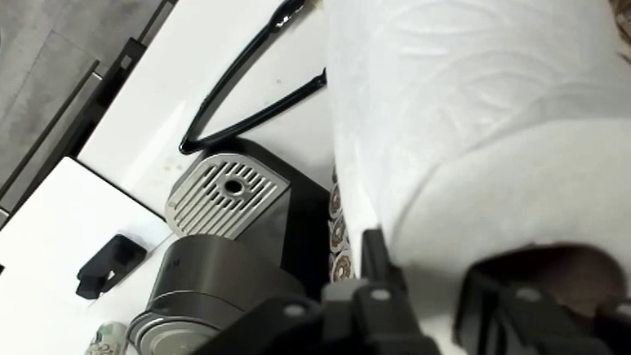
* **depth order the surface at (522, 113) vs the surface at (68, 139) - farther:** the surface at (68, 139)
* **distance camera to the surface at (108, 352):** 41.4 inches
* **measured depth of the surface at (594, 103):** 5.2 inches
